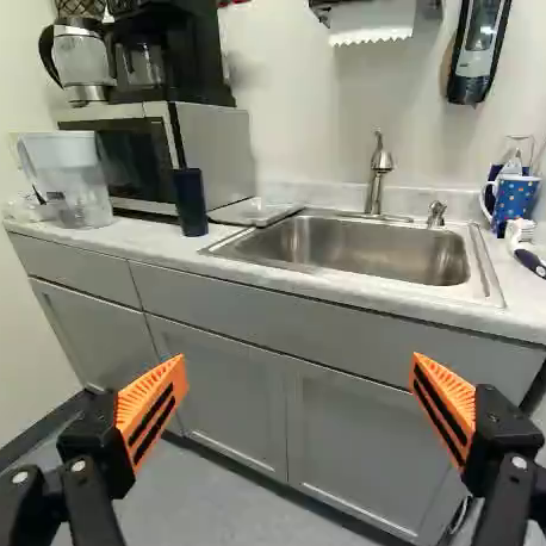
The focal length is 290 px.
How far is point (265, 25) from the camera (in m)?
0.91
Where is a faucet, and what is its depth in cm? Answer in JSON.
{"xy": [436, 208], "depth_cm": 84.1}
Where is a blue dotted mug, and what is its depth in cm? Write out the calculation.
Pixel: (514, 191)
Edges: (498, 234), (515, 174)
Size in pixels = √((515 − 498)² + (234 − 174)²) = 62 px
True size ≈ 15.4 cm
Depth = focal length × true size / size in pixels = 290 × 15.4 / 62 = 72.0 cm
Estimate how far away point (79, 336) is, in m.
1.06
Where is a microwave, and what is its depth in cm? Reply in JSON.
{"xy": [148, 140], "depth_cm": 78.7}
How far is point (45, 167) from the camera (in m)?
0.76
